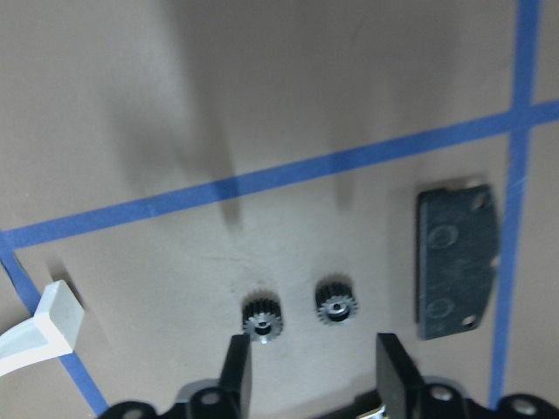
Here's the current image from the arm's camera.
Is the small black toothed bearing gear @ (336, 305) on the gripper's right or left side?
right
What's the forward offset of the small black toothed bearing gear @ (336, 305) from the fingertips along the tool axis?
5.6 cm
